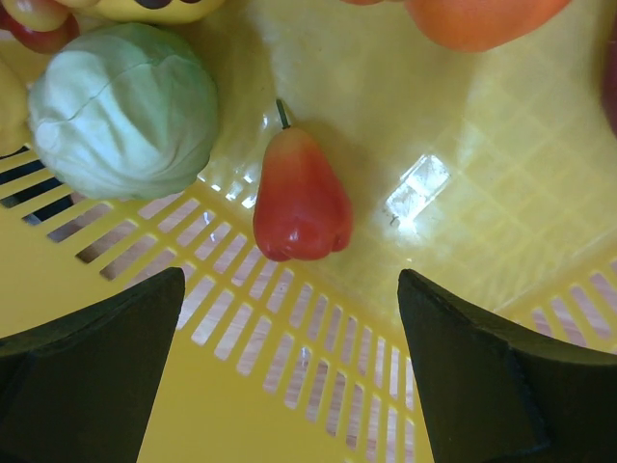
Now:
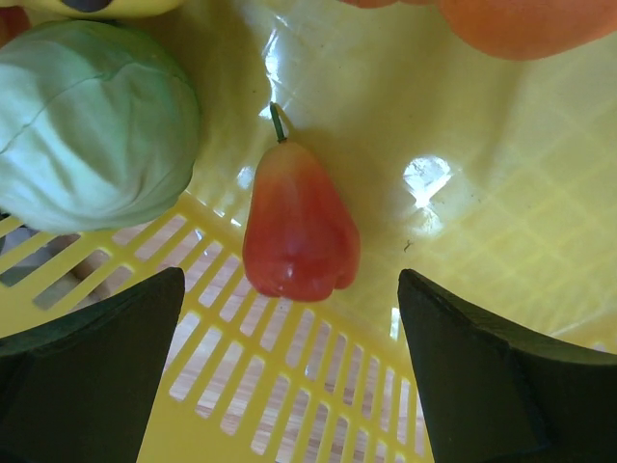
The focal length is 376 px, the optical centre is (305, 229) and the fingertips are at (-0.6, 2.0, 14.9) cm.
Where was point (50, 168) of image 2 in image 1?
[108, 132]
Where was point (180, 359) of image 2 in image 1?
[199, 313]
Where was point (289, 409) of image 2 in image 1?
[294, 362]
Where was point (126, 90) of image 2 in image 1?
[169, 74]
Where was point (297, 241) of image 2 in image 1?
[301, 208]
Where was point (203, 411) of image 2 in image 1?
[221, 354]
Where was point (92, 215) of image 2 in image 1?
[135, 176]
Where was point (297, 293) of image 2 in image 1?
[301, 252]
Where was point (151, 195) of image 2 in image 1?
[181, 165]
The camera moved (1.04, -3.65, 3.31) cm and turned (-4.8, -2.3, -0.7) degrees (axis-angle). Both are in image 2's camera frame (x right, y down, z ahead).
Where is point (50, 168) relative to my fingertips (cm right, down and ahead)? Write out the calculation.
Same point in image 1: (108, 132)
Lens distortion: small
With the camera's turn undone = (108, 132) rotated by (4.8, 2.3, 0.7) degrees = (124, 98)
Parallax in x = 124 − 50 = 74 px
Pixels from centre = 124 − 305 = -181 px
Depth = (focal length × move right − pixels from centre × move ahead) / parallax = (376 × 1.04 − (-181) × 3.31) / 74 = (391.04 − (-599.11)) / 74 = 990.15 / 74 = 13.4 cm
Right of the camera = (x − centre x) × depth / focal length = (50 − 305) × 13.4 / 376 = -9.1 cm
Down from the camera = (y − centre y) × depth / focal length = (168 − 229) × 13.4 / 376 = -2.2 cm
Offset = (right, down, depth) − fingertips = (-9.1, -2.2, 13.4) − (-0.6, 2.0, 14.9) = (-8.5, -4.2, -1.5) cm
Between the fingers? no
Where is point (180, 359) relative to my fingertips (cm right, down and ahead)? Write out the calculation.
Same point in image 1: (199, 313)
Lens distortion: small
With the camera's turn undone = (199, 313) rotated by (4.8, 2.3, 0.7) degrees = (216, 279)
Parallax in y = 279 − 359 = -80 px
Pixels from centre = 279 − 229 = 50 px
Depth = (focal length × move down − pixels from centre × move ahead) / parallax = (376 × (-3.65) − 50 × 3.31) / (-80) = (-1372.4 − 165.5) / (-80) = -1537.9 / (-80) = 19.2 cm
Right of the camera = (x − centre x) × depth / focal length = (180 − 305) × 19.2 / 376 = -6.4 cm
Down from the camera = (y − centre y) × depth / focal length = (359 − 229) × 19.2 / 376 = 6.6 cm
Offset = (right, down, depth) − fingertips = (-6.4, 6.6, 19.2) − (-0.6, 2.0, 14.9) = (-5.8, 4.6, 4.3) cm
Between the fingers? no
